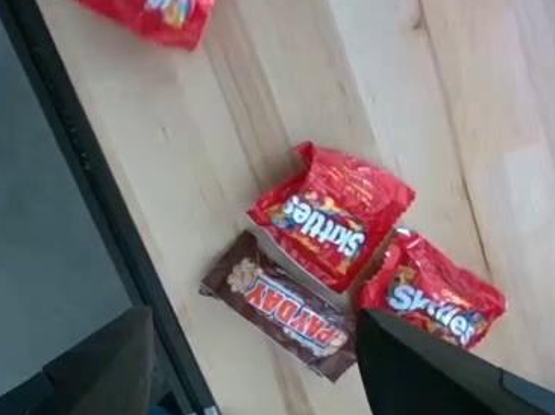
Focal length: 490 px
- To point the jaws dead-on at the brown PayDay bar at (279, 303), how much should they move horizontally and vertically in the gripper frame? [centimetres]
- Go 2.0 cm to the right and 6.2 cm down.
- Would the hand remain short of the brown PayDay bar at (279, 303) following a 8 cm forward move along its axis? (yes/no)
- Yes
